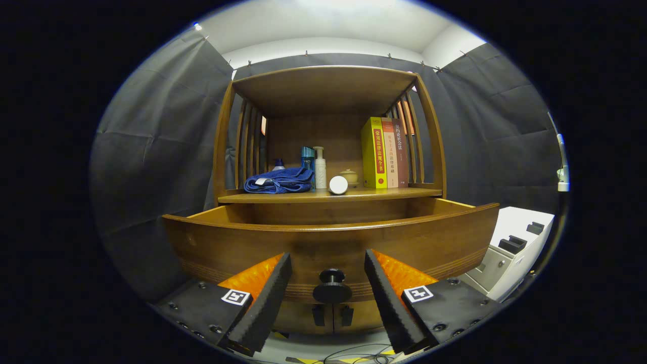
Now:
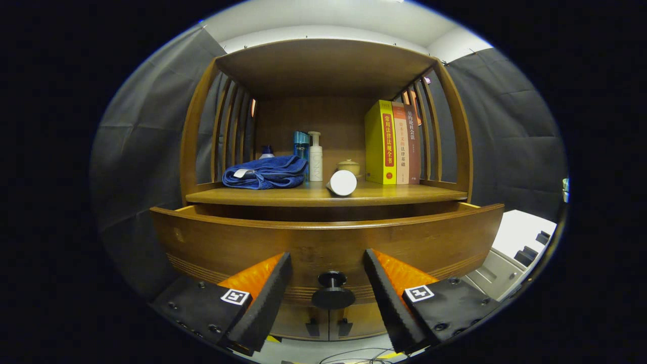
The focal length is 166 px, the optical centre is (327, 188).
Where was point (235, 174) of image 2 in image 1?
[256, 182]
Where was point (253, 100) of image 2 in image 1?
[264, 118]
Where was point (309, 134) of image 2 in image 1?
[314, 149]
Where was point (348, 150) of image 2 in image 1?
[347, 161]
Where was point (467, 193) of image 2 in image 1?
[442, 190]
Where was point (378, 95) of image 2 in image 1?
[371, 111]
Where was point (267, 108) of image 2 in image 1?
[276, 126]
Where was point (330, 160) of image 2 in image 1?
[332, 170]
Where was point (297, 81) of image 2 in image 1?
[301, 102]
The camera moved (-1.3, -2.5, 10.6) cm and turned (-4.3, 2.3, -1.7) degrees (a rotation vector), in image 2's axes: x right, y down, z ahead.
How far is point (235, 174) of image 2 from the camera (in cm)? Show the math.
Same point in image 1: (256, 182)
Lens distortion: too large to triangulate
Depth by eye ≈ 34.6 cm
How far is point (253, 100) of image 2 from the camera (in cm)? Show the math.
Same point in image 1: (264, 118)
Lens distortion: too large to triangulate
Depth by eye ≈ 54.2 cm
